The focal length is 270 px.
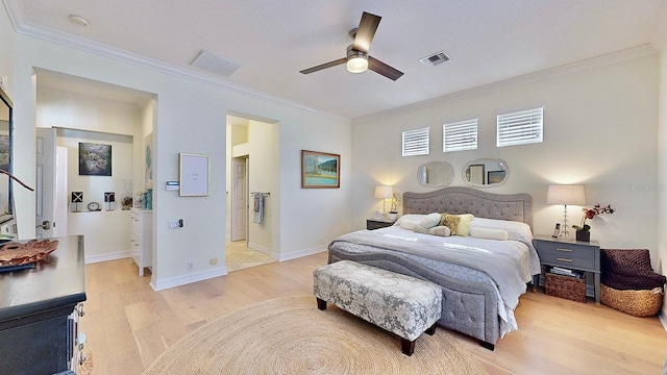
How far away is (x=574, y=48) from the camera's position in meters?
3.06

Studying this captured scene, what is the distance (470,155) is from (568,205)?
1.44 m

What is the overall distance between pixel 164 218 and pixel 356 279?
2.70m

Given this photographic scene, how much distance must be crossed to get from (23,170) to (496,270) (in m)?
4.56

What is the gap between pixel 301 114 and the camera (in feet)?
17.2

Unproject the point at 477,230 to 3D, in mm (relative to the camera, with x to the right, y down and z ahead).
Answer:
(1901, 570, 3566)

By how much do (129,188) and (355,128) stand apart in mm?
4692

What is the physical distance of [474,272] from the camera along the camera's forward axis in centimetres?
238

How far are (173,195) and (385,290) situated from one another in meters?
3.03

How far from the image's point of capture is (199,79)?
12.5ft

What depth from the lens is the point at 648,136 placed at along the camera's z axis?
3.09 meters

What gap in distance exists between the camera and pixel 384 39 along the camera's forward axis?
2.88 m

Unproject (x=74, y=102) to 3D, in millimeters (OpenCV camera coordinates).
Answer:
(-4337, -1422, 4535)

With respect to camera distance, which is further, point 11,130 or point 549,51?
point 549,51

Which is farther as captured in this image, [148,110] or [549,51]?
[148,110]

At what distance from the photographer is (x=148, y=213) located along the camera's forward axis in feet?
13.3

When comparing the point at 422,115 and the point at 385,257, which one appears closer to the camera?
the point at 385,257

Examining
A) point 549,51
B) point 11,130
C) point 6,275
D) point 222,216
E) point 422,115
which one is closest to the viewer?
point 6,275

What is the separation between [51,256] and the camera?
125 cm

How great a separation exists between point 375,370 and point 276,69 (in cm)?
350

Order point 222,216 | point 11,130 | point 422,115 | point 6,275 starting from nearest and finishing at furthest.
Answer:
1. point 6,275
2. point 11,130
3. point 222,216
4. point 422,115

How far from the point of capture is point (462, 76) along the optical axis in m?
3.82

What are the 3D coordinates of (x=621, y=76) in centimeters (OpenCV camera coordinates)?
(343, -132, 322)
